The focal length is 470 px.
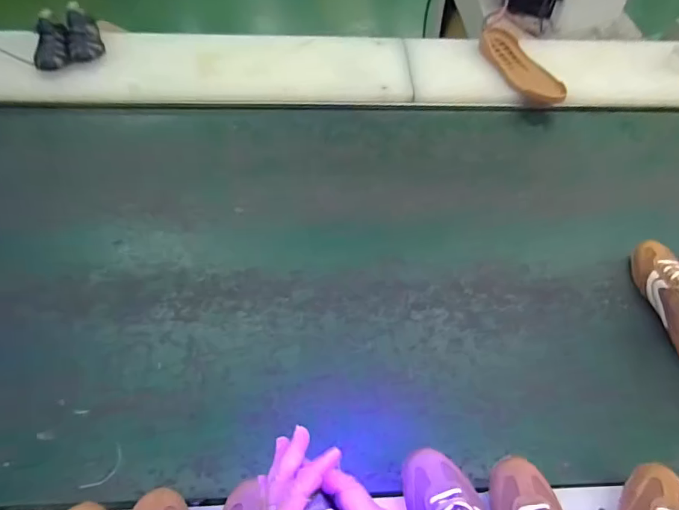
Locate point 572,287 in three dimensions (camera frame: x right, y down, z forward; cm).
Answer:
(42.1, 6.0, 81.6)

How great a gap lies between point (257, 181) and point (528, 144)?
61.1 centimetres

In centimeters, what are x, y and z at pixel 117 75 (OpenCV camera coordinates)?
(-48.2, -38.2, 110.0)

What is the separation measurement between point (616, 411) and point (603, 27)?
3.679ft

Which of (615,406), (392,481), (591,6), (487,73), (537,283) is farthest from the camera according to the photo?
(591,6)

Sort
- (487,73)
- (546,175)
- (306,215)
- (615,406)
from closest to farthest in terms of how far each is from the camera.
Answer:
(615,406)
(306,215)
(546,175)
(487,73)

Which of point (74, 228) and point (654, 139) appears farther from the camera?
point (654, 139)

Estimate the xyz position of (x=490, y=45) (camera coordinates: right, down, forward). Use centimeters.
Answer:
(37.8, -50.9, 120.6)

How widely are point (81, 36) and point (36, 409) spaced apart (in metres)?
0.883

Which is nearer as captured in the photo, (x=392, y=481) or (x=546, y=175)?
(x=392, y=481)

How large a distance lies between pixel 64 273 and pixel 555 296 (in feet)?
2.803

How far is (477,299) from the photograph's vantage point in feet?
2.587

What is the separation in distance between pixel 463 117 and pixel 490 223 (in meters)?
0.352

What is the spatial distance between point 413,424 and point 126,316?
48.7cm

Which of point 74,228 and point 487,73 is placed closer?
point 74,228

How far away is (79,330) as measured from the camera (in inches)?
29.46

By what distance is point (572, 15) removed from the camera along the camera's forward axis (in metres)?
1.296

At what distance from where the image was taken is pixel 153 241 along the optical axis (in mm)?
869

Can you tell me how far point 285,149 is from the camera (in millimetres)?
1043

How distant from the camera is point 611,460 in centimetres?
61.4

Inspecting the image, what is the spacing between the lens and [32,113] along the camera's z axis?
104.0cm

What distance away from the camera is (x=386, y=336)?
74.1 cm

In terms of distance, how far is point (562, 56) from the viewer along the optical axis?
1.218 meters
